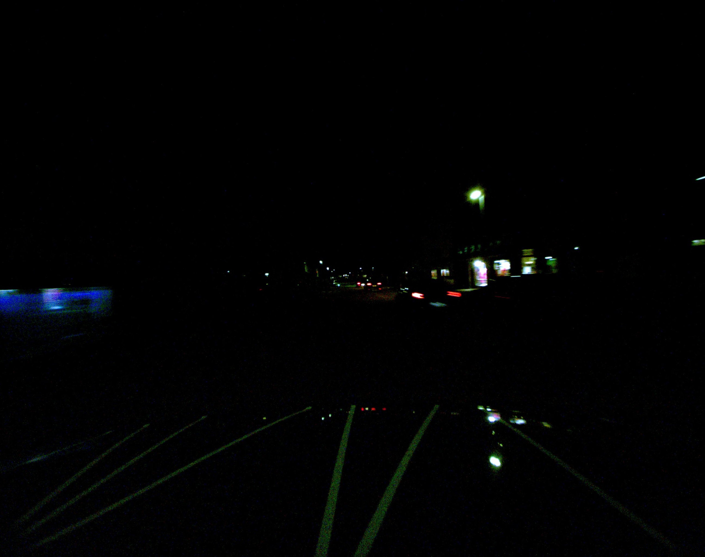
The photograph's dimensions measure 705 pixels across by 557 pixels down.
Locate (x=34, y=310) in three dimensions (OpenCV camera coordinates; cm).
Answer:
(-649, 59, 503)

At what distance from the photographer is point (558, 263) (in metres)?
15.9

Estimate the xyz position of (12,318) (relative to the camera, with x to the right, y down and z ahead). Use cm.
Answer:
(-655, 71, 474)

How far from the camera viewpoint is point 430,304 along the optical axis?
311 inches

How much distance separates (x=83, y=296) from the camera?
566 cm

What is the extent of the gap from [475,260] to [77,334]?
2517 centimetres

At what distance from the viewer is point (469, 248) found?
24.1 meters

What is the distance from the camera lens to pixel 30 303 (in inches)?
198

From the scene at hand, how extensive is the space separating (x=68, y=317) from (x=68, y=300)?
0.38 meters

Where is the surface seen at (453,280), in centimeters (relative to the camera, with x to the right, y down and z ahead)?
(1284, -9, 3189)

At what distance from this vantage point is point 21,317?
193 inches

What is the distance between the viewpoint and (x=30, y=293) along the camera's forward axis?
457cm

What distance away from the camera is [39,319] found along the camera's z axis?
5121 millimetres

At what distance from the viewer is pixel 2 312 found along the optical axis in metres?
4.62
